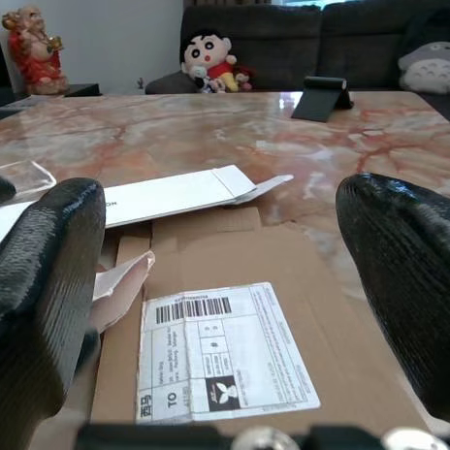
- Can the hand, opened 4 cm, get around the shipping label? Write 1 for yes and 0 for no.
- 0
